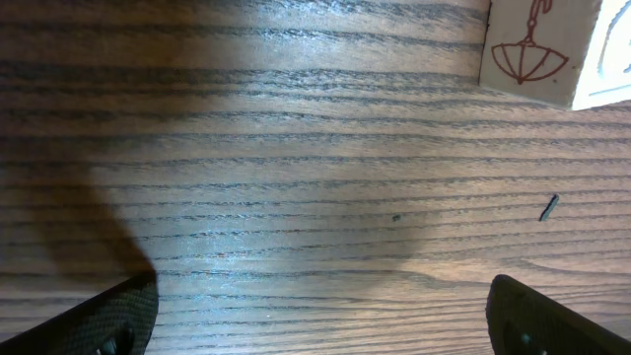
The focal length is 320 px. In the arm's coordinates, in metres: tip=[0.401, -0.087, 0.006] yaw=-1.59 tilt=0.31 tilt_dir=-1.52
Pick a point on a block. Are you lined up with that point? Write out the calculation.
Block: at (557, 44)
Spot straight below the gripper: (299, 256)
Offset right in the image ≈ 0.056 m
Offset up in the image ≈ 0.069 m
Image right, in the arm's axes = (cos(yaw), sin(yaw)) = (cos(-1.59), sin(-1.59)) = (-0.019, -1.000)
Image up, in the arm's axes = (-sin(yaw), cos(yaw)) = (1.000, -0.019)
Move = offset right × image right + offset up × image up = 0.056 × (-0.019, -1.000) + 0.069 × (1.000, -0.019) = (0.068, -0.057) m
New position = tip + move = (0.401, -0.087) + (0.068, -0.057) = (0.469, -0.144) m
Distance to move = √(0.068² + (-0.057)²) = 0.089 m
Lined up (within 0.02 m)? 0.089 ≥ 0.02, so no
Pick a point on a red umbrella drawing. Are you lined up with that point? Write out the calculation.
Red umbrella drawing: at (528, 62)
Spot straight below the gripper: (299, 256)
Offset right in the image ≈ 0.056 m
Offset up in the image ≈ 0.065 m
Image right, in the arm's axes = (cos(yaw), sin(yaw)) = (cos(-1.59), sin(-1.59)) = (-0.019, -1.000)
Image up, in the arm's axes = (-sin(yaw), cos(yaw)) = (1.000, -0.019)
Move = offset right × image right + offset up × image up = 0.056 × (-0.019, -1.000) + 0.065 × (1.000, -0.019) = (0.064, -0.057) m
New position = tip + move = (0.401, -0.087) + (0.064, -0.057) = (0.465, -0.144) m
Distance to move = √(0.064² + (-0.057)²) = 0.086 m
Lined up (within 0.02 m)? 0.086 ≥ 0.02, so no
